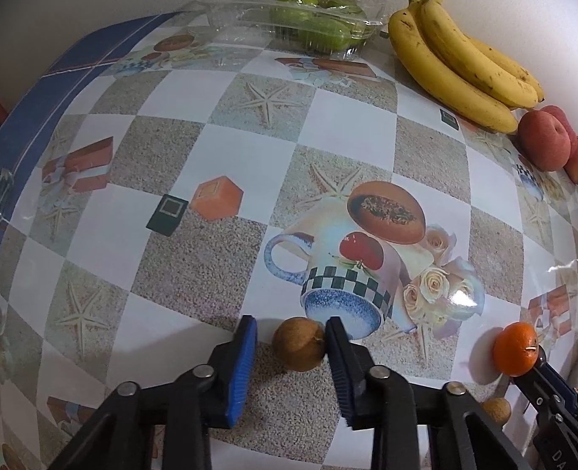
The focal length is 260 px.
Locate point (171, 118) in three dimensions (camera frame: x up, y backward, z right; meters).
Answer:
(0.087, -0.164, -0.086)

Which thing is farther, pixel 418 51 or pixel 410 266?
pixel 418 51

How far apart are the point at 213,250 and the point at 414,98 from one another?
211mm

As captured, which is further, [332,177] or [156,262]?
[332,177]

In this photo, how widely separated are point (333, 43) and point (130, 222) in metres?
0.225

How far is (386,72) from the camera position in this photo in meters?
0.207

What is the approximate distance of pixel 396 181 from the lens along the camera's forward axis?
0.156 m

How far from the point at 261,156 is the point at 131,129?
108mm

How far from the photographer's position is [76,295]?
120 millimetres

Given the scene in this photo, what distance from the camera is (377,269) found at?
136 millimetres

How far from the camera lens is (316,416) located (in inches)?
4.23

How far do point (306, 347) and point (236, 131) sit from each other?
0.138 metres

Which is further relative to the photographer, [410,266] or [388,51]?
[388,51]

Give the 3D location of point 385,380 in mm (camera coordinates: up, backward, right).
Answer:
(-45, -68, 31)

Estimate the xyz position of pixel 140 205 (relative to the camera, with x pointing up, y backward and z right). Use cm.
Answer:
(2.0, -14.2, -9.2)

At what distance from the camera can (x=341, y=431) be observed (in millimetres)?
105

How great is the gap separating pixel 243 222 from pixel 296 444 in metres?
0.125

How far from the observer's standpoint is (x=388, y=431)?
4.7 centimetres

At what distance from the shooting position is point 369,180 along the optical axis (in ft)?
0.508

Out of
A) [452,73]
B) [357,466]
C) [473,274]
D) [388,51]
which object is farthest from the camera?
[388,51]

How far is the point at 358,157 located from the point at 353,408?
144 millimetres

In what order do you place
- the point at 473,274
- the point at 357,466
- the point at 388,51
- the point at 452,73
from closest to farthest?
the point at 357,466 < the point at 473,274 < the point at 452,73 < the point at 388,51

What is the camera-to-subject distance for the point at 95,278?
0.125 meters
